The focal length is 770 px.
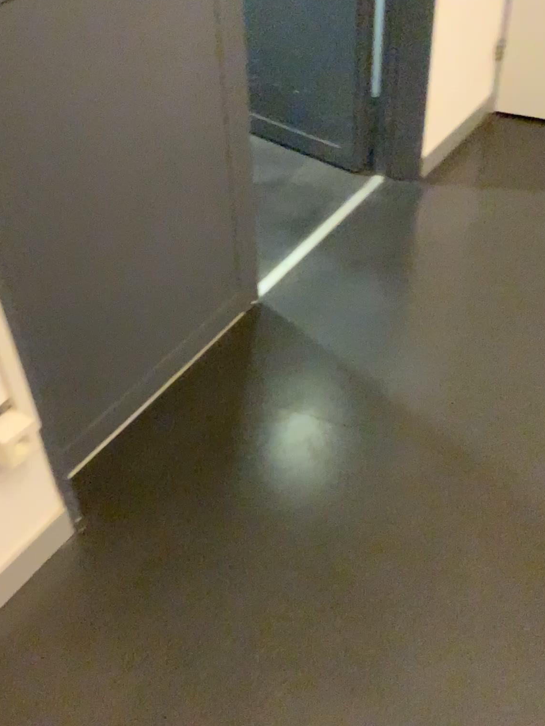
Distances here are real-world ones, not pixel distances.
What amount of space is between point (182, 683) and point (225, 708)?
0.30ft

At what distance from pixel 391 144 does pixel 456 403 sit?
1.18 metres

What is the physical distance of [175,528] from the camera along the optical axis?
5.28 feet

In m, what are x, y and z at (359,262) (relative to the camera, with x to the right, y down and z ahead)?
(0.26, -0.31, 2.37)

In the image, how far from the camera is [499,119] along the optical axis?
3182mm

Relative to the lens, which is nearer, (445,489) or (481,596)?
(481,596)

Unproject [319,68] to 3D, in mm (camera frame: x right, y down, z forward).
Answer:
(163, -1025, 2709)

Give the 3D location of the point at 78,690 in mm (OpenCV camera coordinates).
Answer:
(-342, 578, 1339)

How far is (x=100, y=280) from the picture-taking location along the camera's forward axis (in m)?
1.64

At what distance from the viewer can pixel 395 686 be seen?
52.2 inches

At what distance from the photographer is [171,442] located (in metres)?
1.81

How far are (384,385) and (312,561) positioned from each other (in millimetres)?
559

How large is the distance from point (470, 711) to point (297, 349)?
3.32 ft

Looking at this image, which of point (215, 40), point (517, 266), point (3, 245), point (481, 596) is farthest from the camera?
point (517, 266)

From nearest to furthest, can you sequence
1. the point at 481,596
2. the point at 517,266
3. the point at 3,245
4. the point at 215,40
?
the point at 3,245, the point at 481,596, the point at 215,40, the point at 517,266

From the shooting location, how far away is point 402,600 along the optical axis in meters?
1.46

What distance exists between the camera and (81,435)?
5.58 ft

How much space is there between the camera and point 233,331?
2.13 metres

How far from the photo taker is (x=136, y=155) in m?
1.61

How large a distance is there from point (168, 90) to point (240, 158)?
1.04ft

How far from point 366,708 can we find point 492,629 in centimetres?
28

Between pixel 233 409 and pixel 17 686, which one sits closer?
pixel 17 686

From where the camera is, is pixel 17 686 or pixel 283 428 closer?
pixel 17 686
